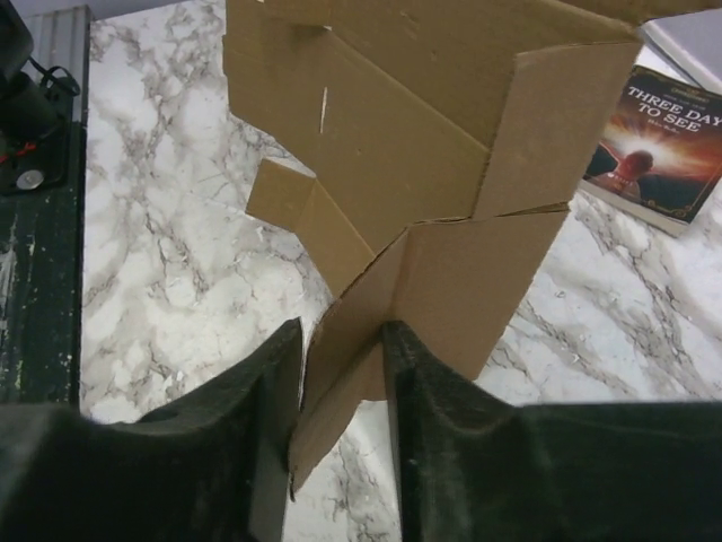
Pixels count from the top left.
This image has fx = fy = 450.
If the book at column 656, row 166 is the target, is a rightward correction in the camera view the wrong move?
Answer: No.
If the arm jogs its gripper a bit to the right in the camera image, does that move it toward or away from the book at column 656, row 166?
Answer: Toward.
